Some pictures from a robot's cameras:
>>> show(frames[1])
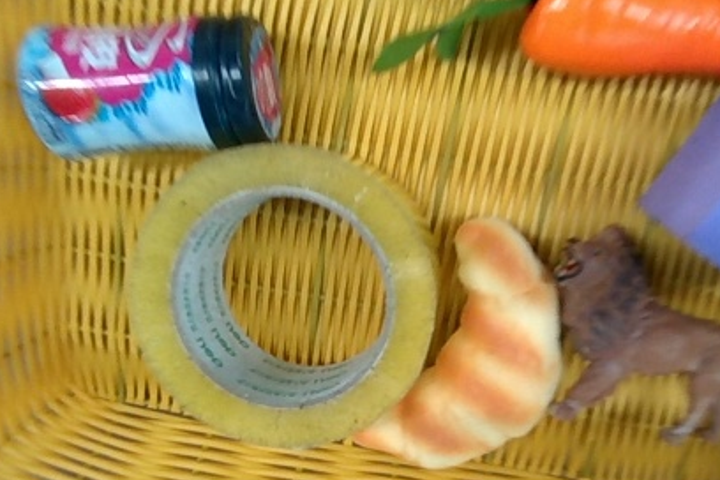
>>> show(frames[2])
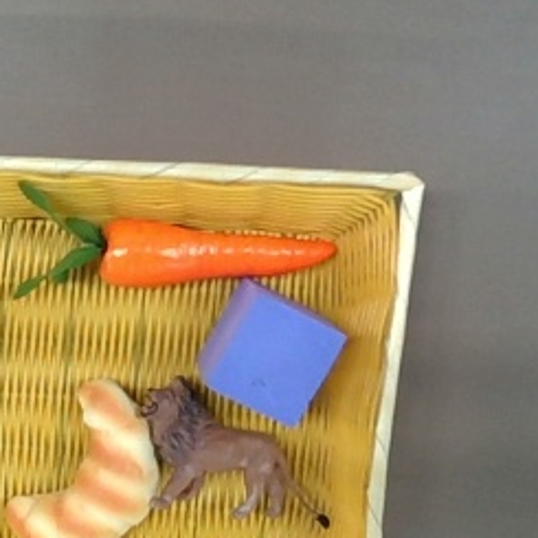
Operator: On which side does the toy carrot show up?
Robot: left
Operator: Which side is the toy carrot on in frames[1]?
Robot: right
